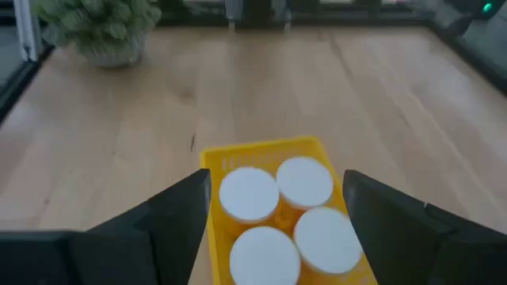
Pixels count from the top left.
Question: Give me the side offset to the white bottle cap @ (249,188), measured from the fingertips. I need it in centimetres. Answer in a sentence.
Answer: To line the gripper up with the white bottle cap @ (249,188), it needs to move 1.3 centimetres left.

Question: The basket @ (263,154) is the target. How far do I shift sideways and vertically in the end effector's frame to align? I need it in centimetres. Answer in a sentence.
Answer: Aligning the claw with the basket @ (263,154) in the gripper frame takes 0.1 centimetres left and 4.1 centimetres down.

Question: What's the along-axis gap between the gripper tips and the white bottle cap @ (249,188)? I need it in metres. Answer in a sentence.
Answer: The remaining forward travel before the fingers are even with the white bottle cap @ (249,188) is 0.072 metres.

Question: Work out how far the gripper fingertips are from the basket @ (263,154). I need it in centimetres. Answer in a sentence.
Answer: The basket @ (263,154) sits 13.2 centimetres from the gripper's fingertips.

